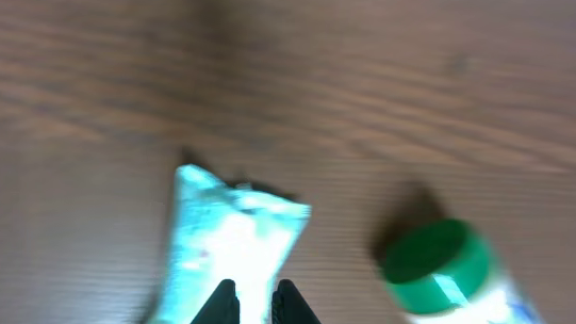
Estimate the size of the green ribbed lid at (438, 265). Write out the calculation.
Actual size ≈ 6.5 cm
Opposite edges: (391, 295), (483, 238)
Size in the image = √((483 − 391)² + (295 − 238)²) = 108 px
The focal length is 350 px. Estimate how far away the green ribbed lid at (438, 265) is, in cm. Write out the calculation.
Depth = focal length × actual size ÷ size in the image = 350 × 6.5 ÷ 108 = 21.1 cm
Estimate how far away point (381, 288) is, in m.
0.255
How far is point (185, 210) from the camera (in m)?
0.221
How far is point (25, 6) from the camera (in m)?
0.216
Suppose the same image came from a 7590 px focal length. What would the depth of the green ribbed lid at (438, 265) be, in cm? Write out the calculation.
Depth = focal length × actual size ÷ size in the image = 7590 × 6.5 ÷ 108 = 456.8 cm
